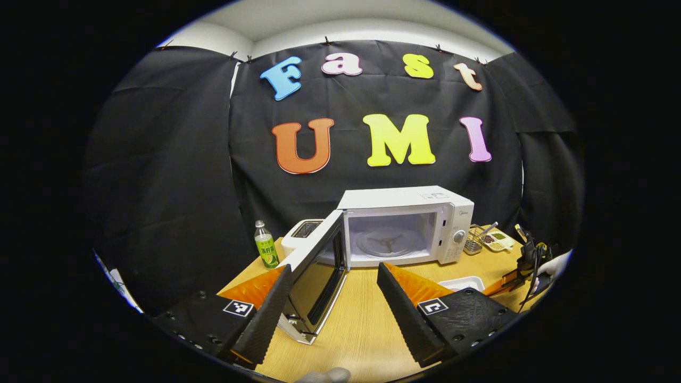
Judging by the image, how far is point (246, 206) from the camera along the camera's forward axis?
0.778m

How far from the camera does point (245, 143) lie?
0.712m

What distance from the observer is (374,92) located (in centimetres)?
70.0

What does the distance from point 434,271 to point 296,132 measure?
847 millimetres

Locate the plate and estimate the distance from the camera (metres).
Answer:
[464, 282], 0.312 metres

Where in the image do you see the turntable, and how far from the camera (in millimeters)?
[385,243], 557 millimeters

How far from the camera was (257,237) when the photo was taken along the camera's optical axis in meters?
0.464

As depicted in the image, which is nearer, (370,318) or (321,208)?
(370,318)

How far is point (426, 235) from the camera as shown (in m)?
0.489

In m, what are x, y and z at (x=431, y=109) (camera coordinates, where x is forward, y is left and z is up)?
(0.693, -0.480, 0.505)

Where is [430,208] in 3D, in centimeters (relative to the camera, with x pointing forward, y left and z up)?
(40.8, -24.2, -4.4)

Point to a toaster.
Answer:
(303,234)

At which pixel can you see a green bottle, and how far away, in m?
(264,246), 0.467 m

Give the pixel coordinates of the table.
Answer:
(367, 324)

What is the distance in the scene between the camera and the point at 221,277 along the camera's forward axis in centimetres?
62.8

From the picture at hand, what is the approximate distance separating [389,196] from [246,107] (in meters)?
0.837

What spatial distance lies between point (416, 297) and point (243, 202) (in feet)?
2.860

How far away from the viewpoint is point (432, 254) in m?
0.450

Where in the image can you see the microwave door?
[319,274]

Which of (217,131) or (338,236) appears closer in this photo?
(338,236)

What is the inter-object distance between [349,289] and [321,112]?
2.683ft

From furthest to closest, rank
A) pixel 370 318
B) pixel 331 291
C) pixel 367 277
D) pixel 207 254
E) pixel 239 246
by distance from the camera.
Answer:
1. pixel 239 246
2. pixel 207 254
3. pixel 367 277
4. pixel 331 291
5. pixel 370 318

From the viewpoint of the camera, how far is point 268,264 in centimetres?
48.5
